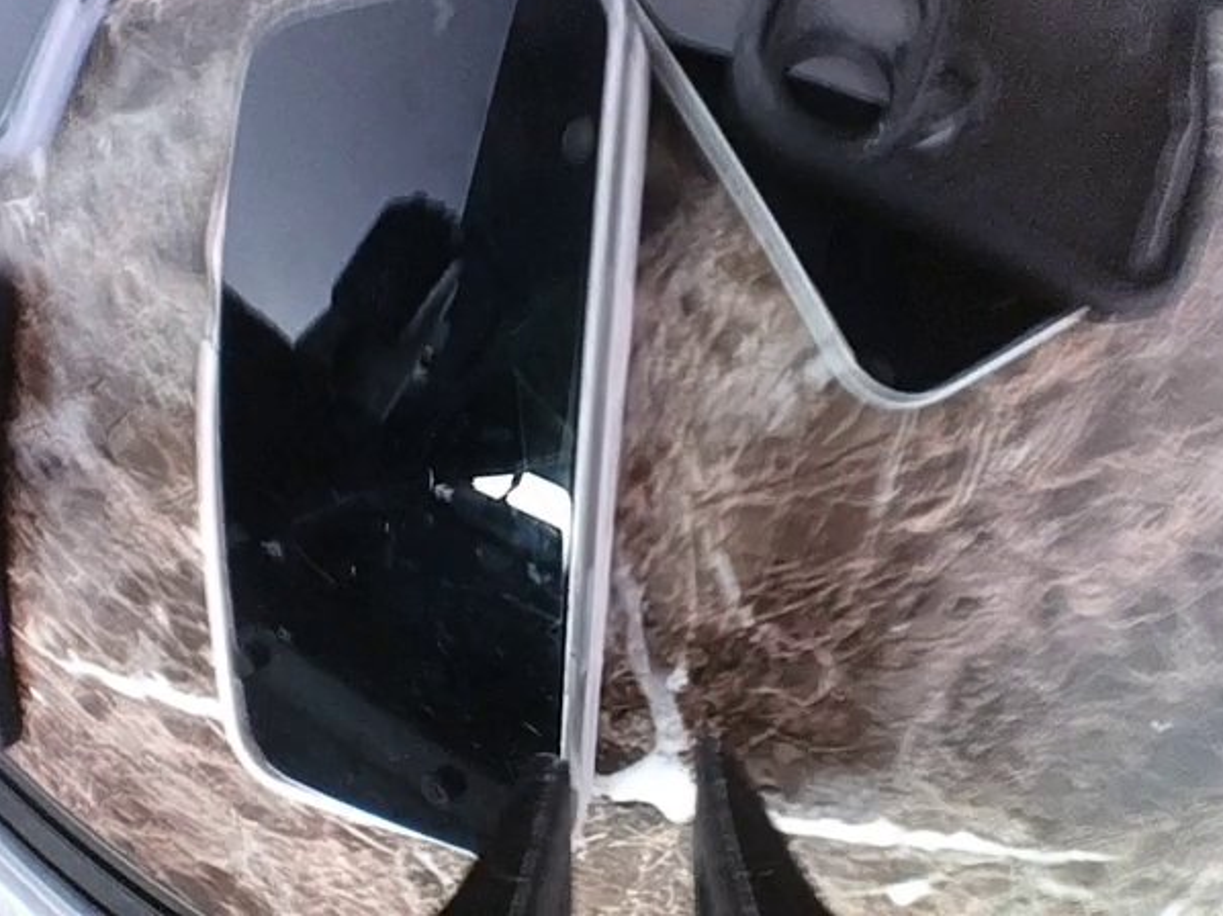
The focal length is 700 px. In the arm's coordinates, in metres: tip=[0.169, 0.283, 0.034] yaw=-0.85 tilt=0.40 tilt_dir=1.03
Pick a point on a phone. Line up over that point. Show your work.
Phone: at (395, 405)
Where the gripper would land: (651, 712)
Offset right in the picture ≈ -0.038 m
Offset up in the picture ≈ 0.054 m
Picture right, in the arm's axes = (cos(yaw), sin(yaw)) = (cos(-0.85), sin(-0.85)) = (0.660, -0.751)
Picture up, in the arm's axes = (-sin(yaw), cos(yaw)) = (0.751, 0.660)
Move = offset right × picture right + offset up × picture up = -0.038 × (0.660, -0.751) + 0.054 × (0.751, 0.660) = (0.015, 0.064) m
New position = tip + move = (0.169, 0.283) + (0.015, 0.064) = (0.184, 0.347) m
Length of the move = √(0.015² + 0.064²) = 0.066 m
Lined up before moving (within 0.02 m)? 0.066 ≥ 0.02, so no
